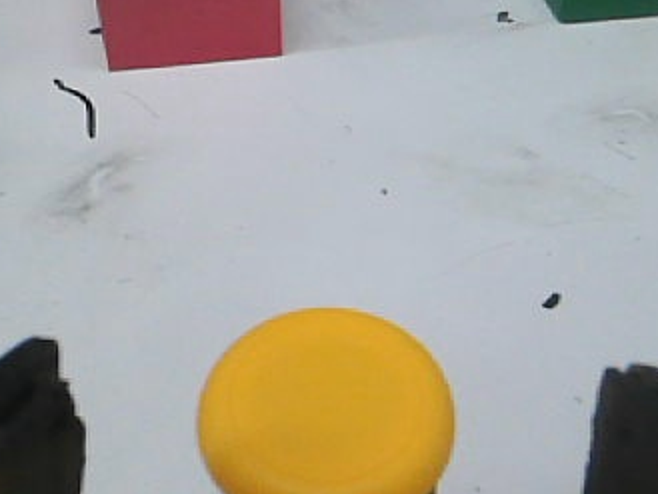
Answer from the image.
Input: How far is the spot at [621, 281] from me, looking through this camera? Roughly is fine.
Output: 10 inches
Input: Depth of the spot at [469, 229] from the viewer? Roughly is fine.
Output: 11 inches
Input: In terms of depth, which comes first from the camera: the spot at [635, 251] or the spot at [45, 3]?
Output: the spot at [635, 251]
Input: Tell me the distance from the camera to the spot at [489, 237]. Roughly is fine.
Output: 11 inches
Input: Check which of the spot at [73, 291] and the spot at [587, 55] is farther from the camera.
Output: the spot at [587, 55]
